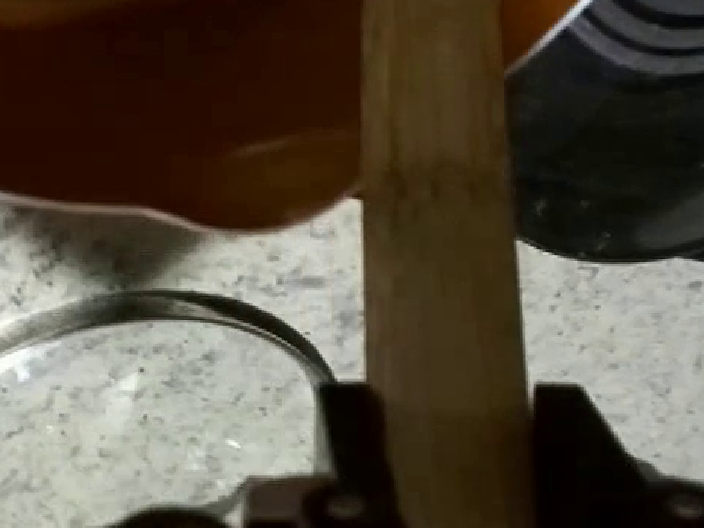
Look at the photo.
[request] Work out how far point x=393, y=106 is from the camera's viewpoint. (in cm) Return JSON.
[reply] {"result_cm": 18.9}
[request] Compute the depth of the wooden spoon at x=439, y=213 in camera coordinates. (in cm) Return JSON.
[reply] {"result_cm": 18.0}
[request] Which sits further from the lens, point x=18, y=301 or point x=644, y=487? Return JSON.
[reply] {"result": "point x=18, y=301"}
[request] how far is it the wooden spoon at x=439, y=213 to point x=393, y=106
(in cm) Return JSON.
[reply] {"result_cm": 2.2}
